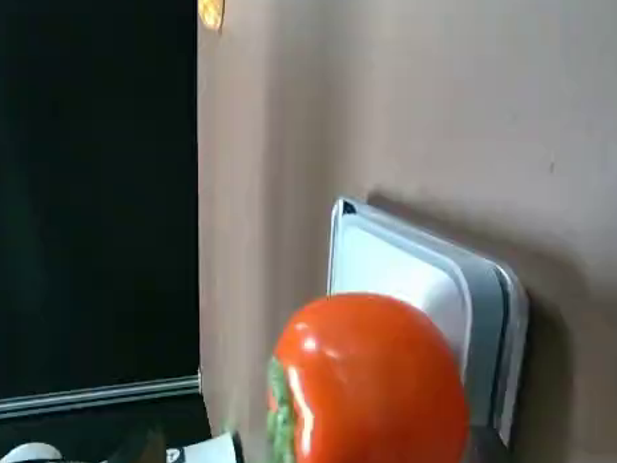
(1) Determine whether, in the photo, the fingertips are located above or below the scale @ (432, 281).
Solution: Below
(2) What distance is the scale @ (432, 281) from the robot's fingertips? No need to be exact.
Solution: 86 mm
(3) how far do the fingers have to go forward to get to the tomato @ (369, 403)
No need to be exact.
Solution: 7 mm
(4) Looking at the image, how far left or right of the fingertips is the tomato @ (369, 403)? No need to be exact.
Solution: Right by 15 mm
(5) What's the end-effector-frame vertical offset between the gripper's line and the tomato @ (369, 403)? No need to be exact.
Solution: Up by 5 mm
